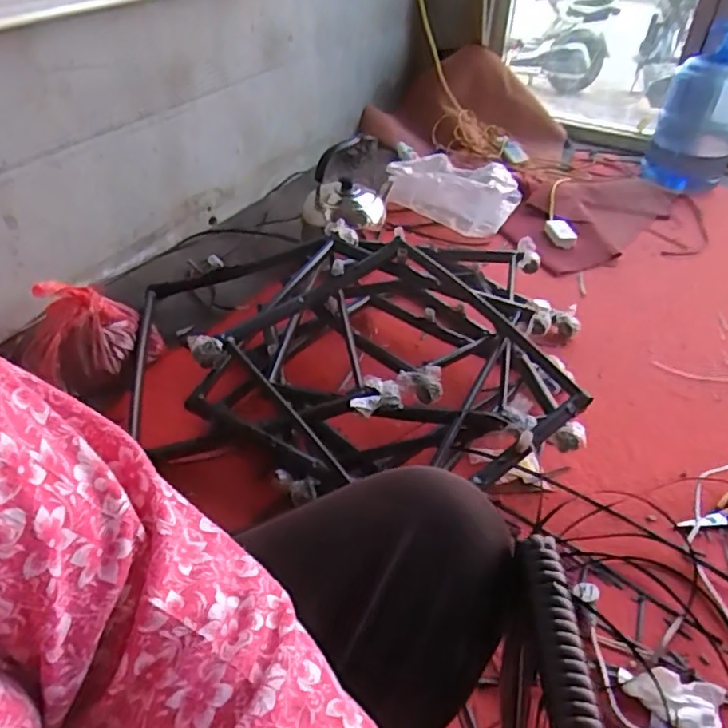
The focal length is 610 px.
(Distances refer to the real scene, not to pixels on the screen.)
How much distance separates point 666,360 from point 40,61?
1413 millimetres

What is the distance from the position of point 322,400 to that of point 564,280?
0.821 m

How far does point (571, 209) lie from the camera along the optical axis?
6.236 feet

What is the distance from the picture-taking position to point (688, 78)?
192.7 cm

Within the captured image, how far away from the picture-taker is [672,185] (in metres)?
2.062

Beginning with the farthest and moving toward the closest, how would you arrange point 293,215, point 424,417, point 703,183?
point 703,183 > point 293,215 > point 424,417

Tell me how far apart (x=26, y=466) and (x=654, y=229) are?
187.4 cm

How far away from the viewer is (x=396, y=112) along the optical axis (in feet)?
8.344

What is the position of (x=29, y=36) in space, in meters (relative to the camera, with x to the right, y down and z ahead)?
(-0.615, -0.602, 1.129)

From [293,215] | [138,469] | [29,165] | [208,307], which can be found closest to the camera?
[138,469]

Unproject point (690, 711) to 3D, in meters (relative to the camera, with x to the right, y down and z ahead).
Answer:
(0.409, 0.436, 0.771)

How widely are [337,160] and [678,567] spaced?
5.469 feet

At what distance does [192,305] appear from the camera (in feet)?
4.674

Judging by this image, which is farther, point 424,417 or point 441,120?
point 441,120

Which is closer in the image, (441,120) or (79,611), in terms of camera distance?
(79,611)

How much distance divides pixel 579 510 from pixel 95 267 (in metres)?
1.146

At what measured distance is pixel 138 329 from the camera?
1276 mm

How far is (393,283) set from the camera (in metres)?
1.288

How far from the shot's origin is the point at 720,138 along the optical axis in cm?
195.0

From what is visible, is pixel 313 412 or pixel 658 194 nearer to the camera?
pixel 313 412

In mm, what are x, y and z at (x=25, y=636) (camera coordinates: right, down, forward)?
(-134, 108, 244)

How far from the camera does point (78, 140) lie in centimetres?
129.8

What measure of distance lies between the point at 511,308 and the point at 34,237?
97.9cm
